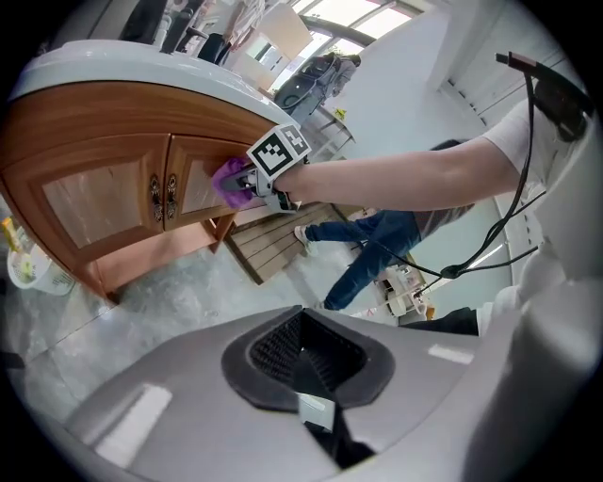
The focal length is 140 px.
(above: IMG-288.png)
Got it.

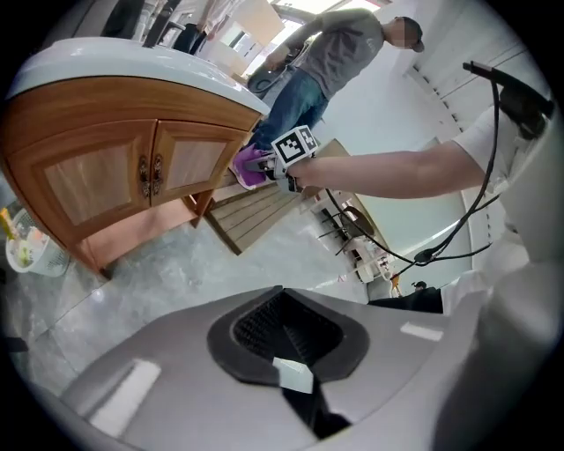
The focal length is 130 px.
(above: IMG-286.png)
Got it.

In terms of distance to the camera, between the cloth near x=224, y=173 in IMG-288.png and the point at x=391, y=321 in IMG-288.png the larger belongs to the point at x=391, y=321 in IMG-288.png.
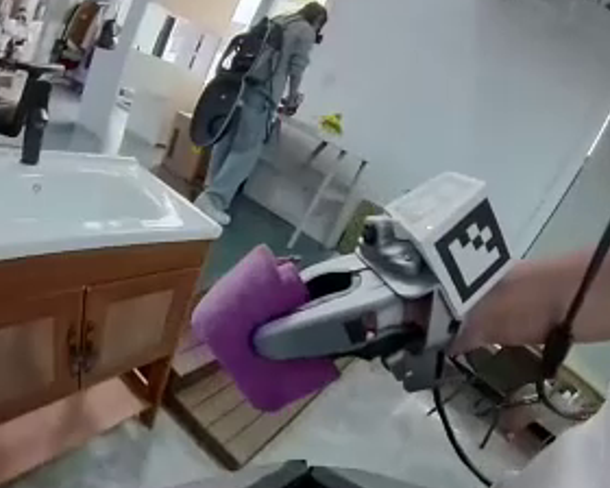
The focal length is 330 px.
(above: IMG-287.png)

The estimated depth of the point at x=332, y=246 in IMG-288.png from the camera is 193.3 centimeters.
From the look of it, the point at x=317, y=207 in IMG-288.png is 201.7 centimeters from the camera.
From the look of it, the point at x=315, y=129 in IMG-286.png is 207.7 centimeters from the camera.
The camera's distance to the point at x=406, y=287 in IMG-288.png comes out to 216.7 centimeters.
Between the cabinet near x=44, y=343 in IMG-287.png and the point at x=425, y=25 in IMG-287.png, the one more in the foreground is the cabinet near x=44, y=343 in IMG-287.png.
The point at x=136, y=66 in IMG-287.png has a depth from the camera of 304.3 centimeters.
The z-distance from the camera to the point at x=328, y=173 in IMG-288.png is 21.4 centimeters.
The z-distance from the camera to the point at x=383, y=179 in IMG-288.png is 18.2 centimeters.
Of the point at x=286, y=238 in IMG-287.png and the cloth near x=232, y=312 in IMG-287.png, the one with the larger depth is the point at x=286, y=238 in IMG-287.png.
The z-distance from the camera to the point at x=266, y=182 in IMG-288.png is 23.6 centimeters.
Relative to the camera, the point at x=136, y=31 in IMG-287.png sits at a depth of 276.0 centimeters.
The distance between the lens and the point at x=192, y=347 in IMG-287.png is 122.6 centimeters.
